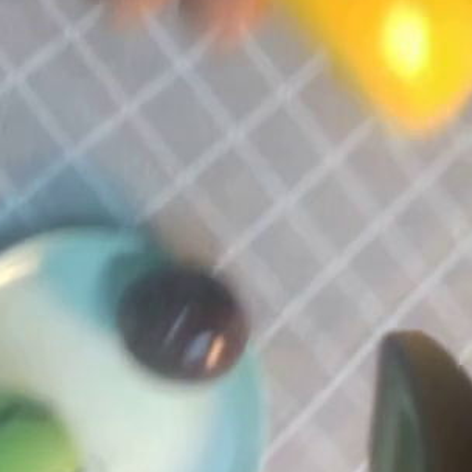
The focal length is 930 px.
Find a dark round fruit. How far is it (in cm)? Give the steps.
Position in the image: (180, 320)
Edges: (118, 322), (247, 322)
Apparent span = 247 - 118 = 129 px
Physical span ≈ 6.2 cm
Depth = focal length * physical span / apparent span = 930 * 6.2 / 129 = 44.7 cm
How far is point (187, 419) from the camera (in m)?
0.486
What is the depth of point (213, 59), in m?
0.520
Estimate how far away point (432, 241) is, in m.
0.566
